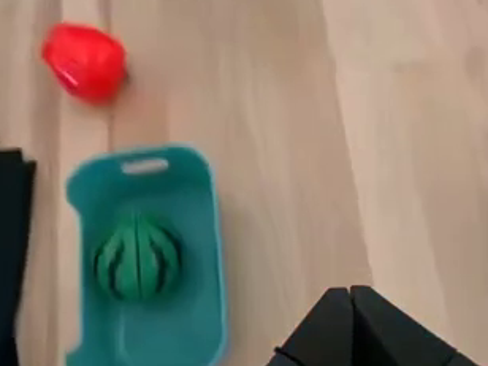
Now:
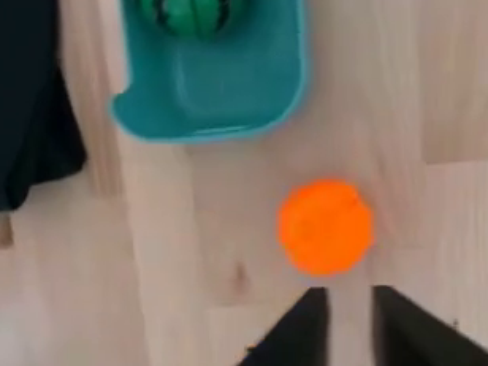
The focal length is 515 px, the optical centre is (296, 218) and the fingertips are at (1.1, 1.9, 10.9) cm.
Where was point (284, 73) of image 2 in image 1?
[208, 329]
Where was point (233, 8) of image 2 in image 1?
[168, 278]
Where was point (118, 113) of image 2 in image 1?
out of view
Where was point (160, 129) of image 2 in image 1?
out of view
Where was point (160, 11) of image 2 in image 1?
[113, 279]
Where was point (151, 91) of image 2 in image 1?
[96, 347]
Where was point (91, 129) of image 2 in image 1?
out of view
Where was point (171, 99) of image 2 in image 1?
[113, 354]
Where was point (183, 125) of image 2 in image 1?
out of view
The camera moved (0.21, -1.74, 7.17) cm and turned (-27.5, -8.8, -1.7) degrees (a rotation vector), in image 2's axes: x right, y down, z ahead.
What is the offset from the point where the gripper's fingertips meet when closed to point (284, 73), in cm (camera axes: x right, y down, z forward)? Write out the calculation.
Match in image 1: (208, 329)
Lens distortion: small
With the camera's turn undone = (208, 329) rotated by (27.5, 8.8, 1.7) degrees = (289, 75)
Parallax in x = 289 - 284 = 5 px, too small to triangulate
Depth by eye ~ 28.5 cm
Right of the camera = (x - centre x) * depth / focal length = (284 - 296) * 28.5 / 515 = -0.7 cm
Down from the camera = (y - centre y) * depth / focal length = (73 - 218) * 28.5 / 515 = -8.0 cm
From the fingertips = (right, down, depth) - fingertips = (-0.7, -8.0, 28.5) - (1.1, 1.9, 10.9) = (-1.8, -9.9, 17.6) cm
Is that point where the fingertips would close? no
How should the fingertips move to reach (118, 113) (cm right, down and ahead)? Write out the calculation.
Match in image 1: out of view, so can't triangulate
Depth by eye ~ 24.9 cm
Right of the camera = (x - centre x) * depth / focal length = (118 - 296) * 24.9 / 515 = -8.6 cm
Down from the camera = (y - centre y) * depth / focal length = (113 - 218) * 24.9 / 515 = -5.1 cm
From the fingertips = (right, down, depth) - fingertips = (-8.6, -5.1, 24.9) - (1.1, 1.9, 10.9) = (-9.7, -7.0, 14.0) cm
Is that point where the fingertips would close? no
